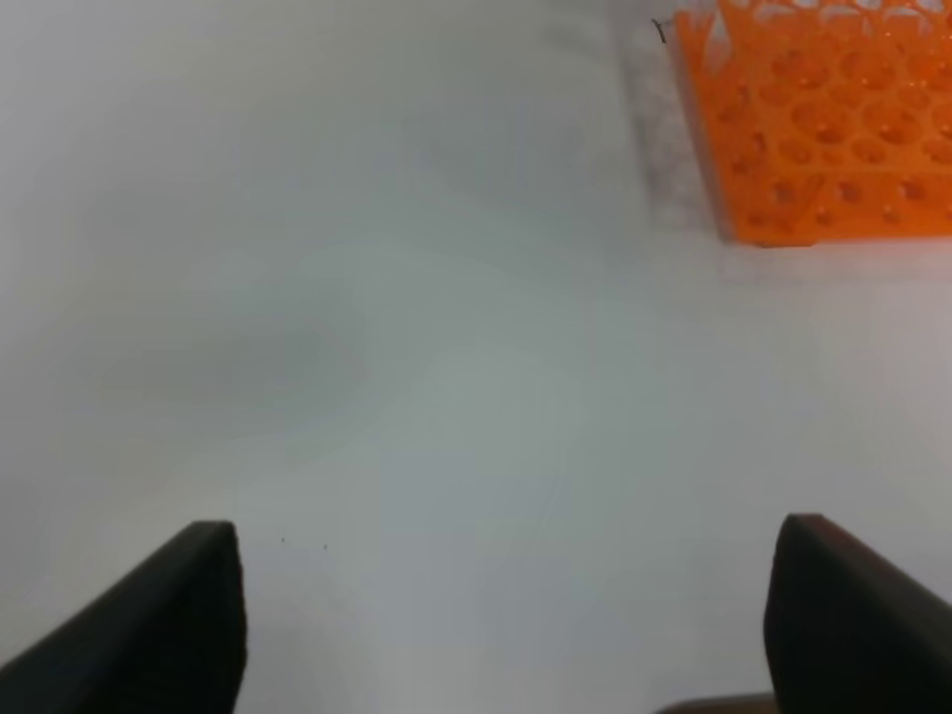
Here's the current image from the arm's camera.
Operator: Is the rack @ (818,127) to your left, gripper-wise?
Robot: No
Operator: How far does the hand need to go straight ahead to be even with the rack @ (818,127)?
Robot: Approx. 0.325 metres
